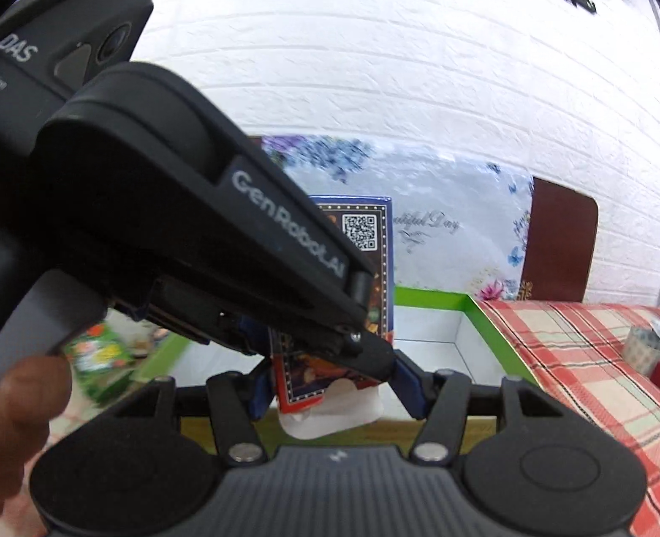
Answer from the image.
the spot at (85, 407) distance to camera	7.6 inches
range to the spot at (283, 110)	18.5 inches
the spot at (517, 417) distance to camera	2.4 inches
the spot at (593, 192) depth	19.7 inches
